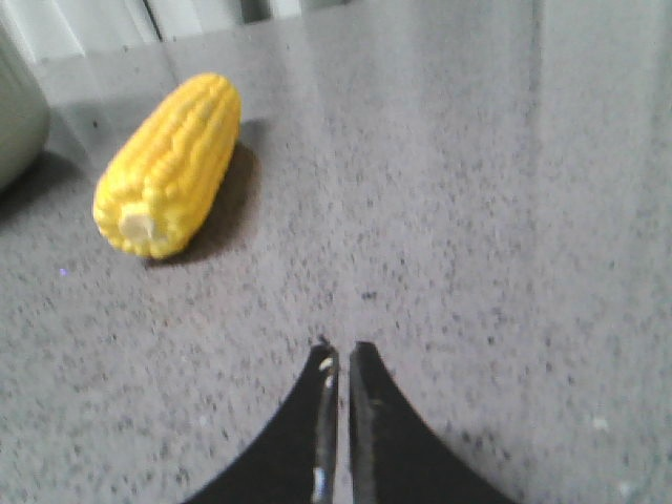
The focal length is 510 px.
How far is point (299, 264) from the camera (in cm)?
22.7
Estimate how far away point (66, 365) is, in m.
0.20
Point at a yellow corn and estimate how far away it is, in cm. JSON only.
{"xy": [158, 188], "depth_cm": 22.1}
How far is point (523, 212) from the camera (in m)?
0.23
